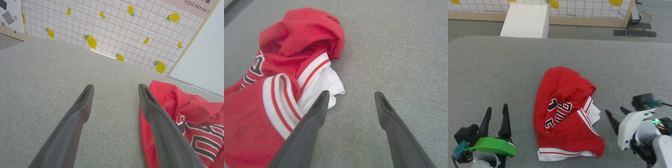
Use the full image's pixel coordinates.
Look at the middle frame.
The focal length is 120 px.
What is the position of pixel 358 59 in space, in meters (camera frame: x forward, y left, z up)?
(0.186, -0.037, 0.041)

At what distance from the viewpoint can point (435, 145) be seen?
0.115 m

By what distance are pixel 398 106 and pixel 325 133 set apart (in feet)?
0.341

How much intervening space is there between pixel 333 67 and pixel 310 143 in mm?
137

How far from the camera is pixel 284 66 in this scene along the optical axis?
0.147 metres

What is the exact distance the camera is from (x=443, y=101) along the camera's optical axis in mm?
127

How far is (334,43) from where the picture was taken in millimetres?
158

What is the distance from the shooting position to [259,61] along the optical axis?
14.7cm

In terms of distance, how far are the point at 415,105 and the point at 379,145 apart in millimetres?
67

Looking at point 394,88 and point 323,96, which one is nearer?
point 323,96

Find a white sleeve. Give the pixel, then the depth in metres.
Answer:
(325, 80), 0.155 metres

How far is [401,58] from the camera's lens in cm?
16.6

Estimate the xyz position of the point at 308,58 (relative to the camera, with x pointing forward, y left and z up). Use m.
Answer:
(0.147, 0.033, 0.032)

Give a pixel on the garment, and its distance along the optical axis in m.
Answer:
(291,46), 0.138 m

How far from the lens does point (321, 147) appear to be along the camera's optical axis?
0.155 m

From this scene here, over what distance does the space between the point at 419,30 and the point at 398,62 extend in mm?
79

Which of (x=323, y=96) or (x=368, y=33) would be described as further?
(x=368, y=33)

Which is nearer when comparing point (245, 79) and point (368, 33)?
point (245, 79)

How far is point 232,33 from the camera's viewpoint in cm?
36.5
